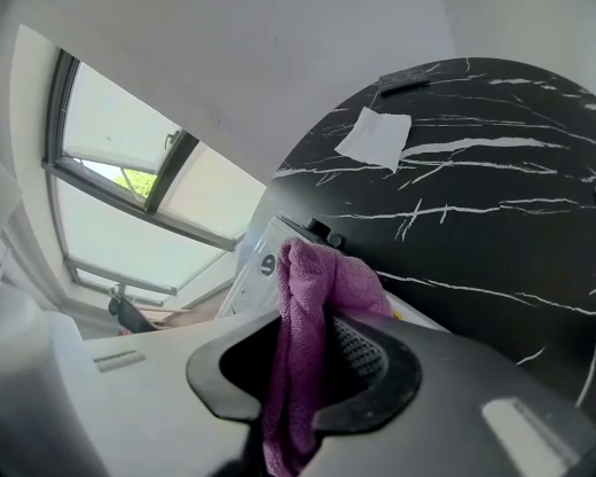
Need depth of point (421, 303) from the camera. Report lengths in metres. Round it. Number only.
0.15
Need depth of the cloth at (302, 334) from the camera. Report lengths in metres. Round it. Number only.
0.08
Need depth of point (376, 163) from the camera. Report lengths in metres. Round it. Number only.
0.22
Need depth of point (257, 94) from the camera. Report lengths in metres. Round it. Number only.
0.44
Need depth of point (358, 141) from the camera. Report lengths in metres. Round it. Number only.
0.25
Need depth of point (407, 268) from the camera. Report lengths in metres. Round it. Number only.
0.17
